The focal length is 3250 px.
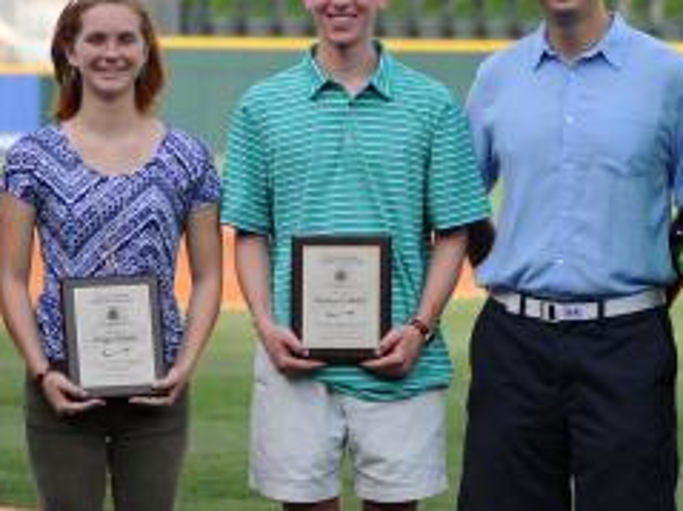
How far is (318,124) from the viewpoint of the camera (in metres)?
7.53

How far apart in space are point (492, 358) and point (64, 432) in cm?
101

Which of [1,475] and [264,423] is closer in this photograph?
[264,423]

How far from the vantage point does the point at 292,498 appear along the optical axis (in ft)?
24.6

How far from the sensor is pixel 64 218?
24.5 feet

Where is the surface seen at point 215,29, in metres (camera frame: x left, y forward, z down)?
(1.96, 50.67, -3.52)

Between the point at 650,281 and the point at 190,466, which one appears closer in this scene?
the point at 650,281

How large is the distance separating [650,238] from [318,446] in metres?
0.90

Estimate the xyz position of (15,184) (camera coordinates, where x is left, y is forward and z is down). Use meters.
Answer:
(0.76, 7.52, -0.17)

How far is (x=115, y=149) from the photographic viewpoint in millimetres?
7526

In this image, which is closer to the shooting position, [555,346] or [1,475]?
[555,346]

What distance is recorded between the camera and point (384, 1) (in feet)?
25.3

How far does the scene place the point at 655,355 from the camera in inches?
294

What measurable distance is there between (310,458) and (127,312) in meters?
0.54

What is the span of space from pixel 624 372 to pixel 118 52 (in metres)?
1.37

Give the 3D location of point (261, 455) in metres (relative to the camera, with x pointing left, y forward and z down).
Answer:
(0.19, 7.55, 0.46)

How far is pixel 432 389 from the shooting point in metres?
7.58

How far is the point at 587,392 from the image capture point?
744cm

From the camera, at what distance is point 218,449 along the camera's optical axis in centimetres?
1458

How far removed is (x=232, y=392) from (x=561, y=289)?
31.7 feet

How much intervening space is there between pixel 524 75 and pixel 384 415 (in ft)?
2.82
